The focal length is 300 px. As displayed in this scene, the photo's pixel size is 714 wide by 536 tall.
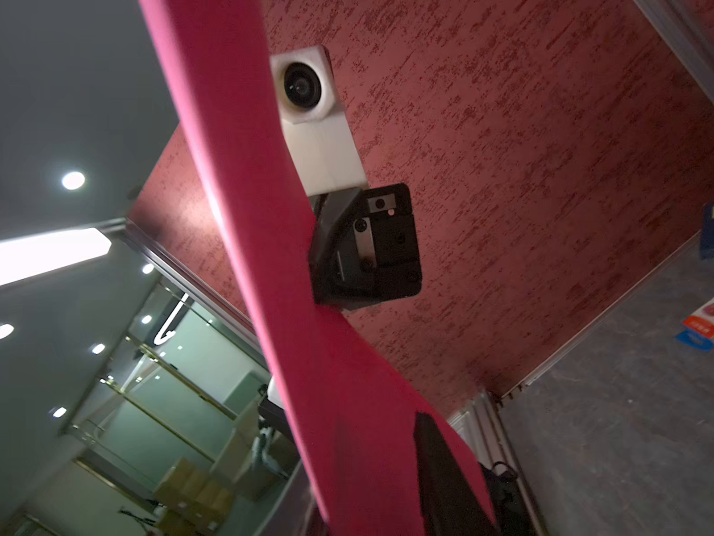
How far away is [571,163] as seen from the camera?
1.932ft

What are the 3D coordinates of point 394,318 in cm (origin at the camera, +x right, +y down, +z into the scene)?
(9.4, 11.6, 74.0)

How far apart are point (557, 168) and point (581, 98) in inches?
4.96

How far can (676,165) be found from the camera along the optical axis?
0.564m

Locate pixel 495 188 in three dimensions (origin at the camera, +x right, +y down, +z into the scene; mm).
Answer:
(296, -158, 622)

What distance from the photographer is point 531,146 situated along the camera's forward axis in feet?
1.936

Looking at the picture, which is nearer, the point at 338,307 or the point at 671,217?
the point at 338,307

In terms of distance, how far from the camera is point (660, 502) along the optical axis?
0.368 metres

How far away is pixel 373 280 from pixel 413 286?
26mm

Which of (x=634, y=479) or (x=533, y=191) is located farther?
(x=533, y=191)

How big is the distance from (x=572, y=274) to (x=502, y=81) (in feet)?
1.366

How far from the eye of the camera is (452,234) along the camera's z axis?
661mm

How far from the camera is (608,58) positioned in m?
0.531

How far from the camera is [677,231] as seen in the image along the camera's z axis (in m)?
0.597

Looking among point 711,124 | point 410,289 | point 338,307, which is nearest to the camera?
point 338,307

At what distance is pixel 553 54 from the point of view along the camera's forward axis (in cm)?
54.1

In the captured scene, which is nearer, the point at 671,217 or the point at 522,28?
the point at 522,28

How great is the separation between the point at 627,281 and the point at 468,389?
43.4cm

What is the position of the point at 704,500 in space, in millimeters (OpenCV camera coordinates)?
(415, 259, 338)

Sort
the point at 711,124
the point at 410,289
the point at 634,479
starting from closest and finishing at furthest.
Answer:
1. the point at 410,289
2. the point at 634,479
3. the point at 711,124

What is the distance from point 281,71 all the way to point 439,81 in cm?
53.0

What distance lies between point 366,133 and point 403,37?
176 mm

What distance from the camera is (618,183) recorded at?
58.7 centimetres
